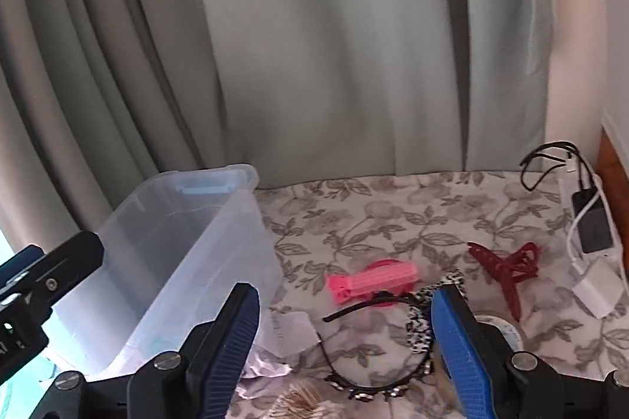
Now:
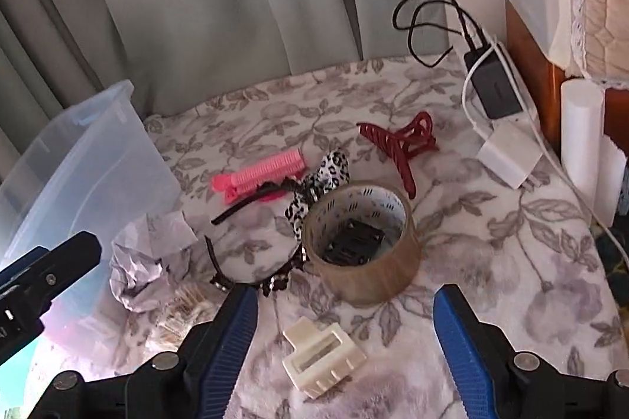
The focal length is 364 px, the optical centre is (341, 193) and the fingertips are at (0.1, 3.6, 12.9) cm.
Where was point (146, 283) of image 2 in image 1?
[266, 377]
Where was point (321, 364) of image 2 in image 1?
out of view
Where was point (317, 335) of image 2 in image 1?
out of view
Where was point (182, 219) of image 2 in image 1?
[306, 320]
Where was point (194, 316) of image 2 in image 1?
[317, 415]
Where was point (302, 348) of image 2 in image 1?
out of view
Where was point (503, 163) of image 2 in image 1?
[594, 298]
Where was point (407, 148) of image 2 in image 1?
[512, 274]
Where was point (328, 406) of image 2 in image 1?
out of view
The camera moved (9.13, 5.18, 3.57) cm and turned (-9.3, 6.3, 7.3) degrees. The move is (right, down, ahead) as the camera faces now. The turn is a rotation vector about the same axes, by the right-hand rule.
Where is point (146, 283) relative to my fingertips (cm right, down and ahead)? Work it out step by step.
In image 1: (266, 377)
Lens distortion: too large to triangulate
Depth ≈ 30.6 cm
Right of the camera ≈ -18.7 cm
Down from the camera ≈ 8.7 cm
From the fingertips = (right, down, depth) - fingertips = (-18.7, 8.7, 30.6) - (0.1, 3.6, 12.9) = (-18.8, 5.1, 17.7) cm
Would closing now pinch that exact spot? no
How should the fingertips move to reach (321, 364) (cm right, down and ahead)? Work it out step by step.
In image 1: out of view, so can't triangulate
Depth ≈ 22.6 cm
Right of the camera ≈ -1.4 cm
Down from the camera ≈ 11.5 cm
From the fingertips = (right, down, depth) - fingertips = (-1.4, 11.5, 22.6) - (0.1, 3.6, 12.9) = (-1.5, 7.9, 9.7) cm
Would closing now pinch that exact spot? no
